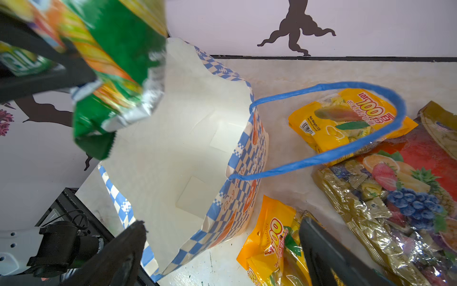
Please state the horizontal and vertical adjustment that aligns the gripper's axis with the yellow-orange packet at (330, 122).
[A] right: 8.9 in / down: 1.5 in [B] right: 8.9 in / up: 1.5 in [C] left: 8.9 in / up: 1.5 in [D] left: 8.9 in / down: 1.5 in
A

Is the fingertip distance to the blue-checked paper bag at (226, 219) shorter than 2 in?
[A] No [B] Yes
A

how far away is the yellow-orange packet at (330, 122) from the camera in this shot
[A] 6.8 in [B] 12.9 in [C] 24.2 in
B

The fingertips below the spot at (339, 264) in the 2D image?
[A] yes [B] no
B

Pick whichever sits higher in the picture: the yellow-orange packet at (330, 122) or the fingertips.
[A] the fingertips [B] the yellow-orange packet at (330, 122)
B

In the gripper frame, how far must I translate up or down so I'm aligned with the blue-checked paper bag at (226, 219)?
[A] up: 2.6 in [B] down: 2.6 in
B

